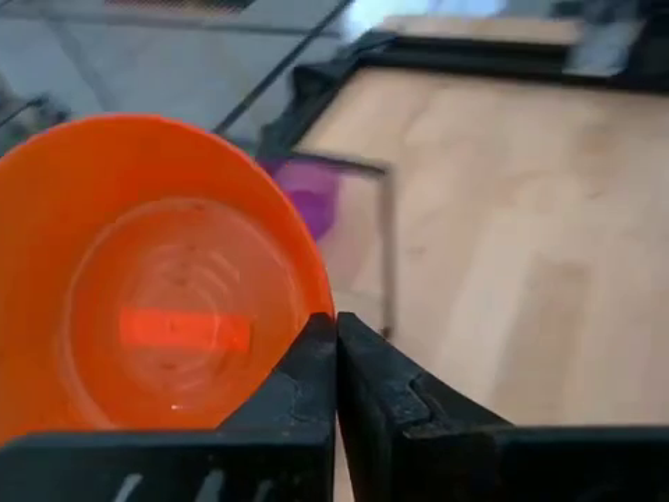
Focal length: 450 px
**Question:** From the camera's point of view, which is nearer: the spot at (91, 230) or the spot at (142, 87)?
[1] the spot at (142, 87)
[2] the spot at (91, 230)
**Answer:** [2]

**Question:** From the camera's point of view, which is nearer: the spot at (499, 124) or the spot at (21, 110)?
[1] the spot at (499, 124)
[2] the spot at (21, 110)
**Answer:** [1]

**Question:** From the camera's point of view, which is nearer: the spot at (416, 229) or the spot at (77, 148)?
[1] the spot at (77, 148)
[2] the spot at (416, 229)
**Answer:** [1]

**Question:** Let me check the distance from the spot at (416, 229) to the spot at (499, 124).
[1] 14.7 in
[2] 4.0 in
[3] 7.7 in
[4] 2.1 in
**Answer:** [3]

